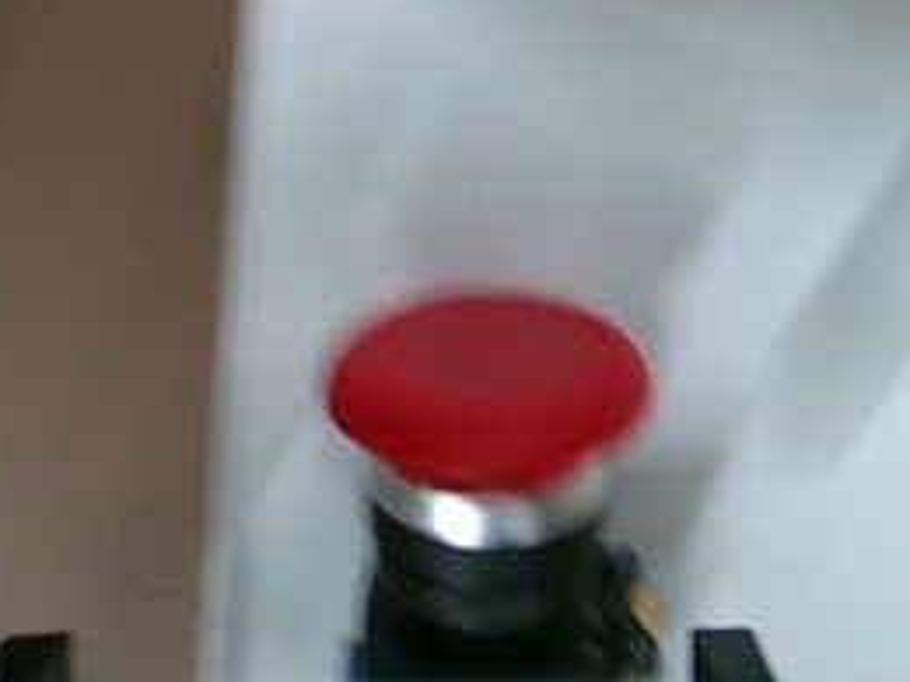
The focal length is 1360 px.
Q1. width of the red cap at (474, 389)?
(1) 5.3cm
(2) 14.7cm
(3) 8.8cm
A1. (1) 5.3cm

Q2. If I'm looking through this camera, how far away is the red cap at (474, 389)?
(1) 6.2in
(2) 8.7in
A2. (2) 8.7in

